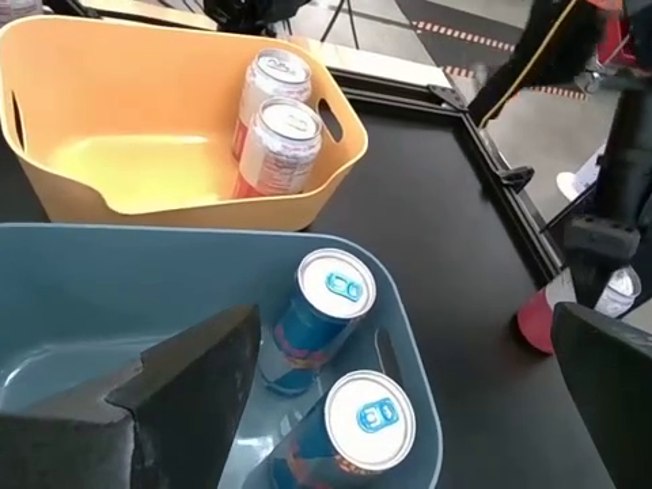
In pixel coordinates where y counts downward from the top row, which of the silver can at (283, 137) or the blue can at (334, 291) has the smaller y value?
the silver can

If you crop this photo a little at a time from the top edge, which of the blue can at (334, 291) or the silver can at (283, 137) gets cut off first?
the silver can

